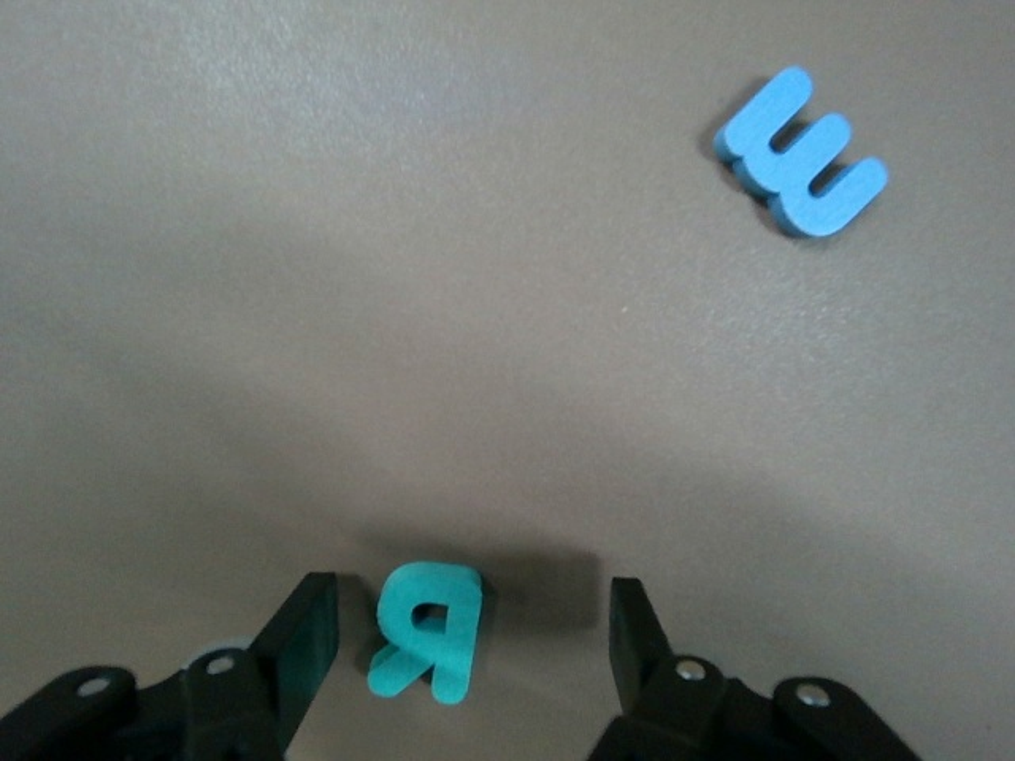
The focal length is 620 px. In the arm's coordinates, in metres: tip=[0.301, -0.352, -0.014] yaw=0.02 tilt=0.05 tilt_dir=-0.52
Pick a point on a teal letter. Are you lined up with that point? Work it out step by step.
Teal letter: pixel (438, 642)
Going straight down, the gripper lands at: (474, 619)
Gap right in the image ≈ -0.008 m
Gap up in the image ≈ 0.001 m
Image right, in the arm's axes = (cos(yaw), sin(yaw)) = (cos(0.02), sin(0.02)) = (1.000, 0.020)
Image up, in the arm's axes = (-sin(yaw), cos(yaw)) = (-0.020, 1.000)
Move = gap right · image right + gap up · image up = -0.008 · (1.000, 0.020) + 0.001 · (-0.020, 1.000) = (-0.008, 0.001) m
Goal = tip + move = (0.301, -0.352) + (-0.008, 0.001) = (0.293, -0.351) m
Length of the move = √((-0.008)² + 0.001²) = 0.008 m
Lined up (within 0.02 m)? 0.008 < 0.02, so yes
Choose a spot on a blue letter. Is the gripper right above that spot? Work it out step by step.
Blue letter: pixel (773, 175)
Going straight down, the gripper lands at: (474, 619)
Gap right in the image ≈ 0.072 m
Gap up in the image ≈ 0.112 m
Image right, in the arm's axes = (cos(yaw), sin(yaw)) = (cos(0.02), sin(0.02)) = (1.000, 0.020)
Image up, in the arm's axes = (-sin(yaw), cos(yaw)) = (-0.020, 1.000)
Move = gap right · image right + gap up · image up = 0.072 · (1.000, 0.020) + 0.112 · (-0.020, 1.000) = (0.070, 0.113) m
Goal = tip + move = (0.301, -0.352) + (0.070, 0.113) = (0.371, -0.239) m
Length of the move = √(0.070² + 0.113²) = 0.133 m
Lined up (within 0.02 m)? 0.133 ≥ 0.02, so no
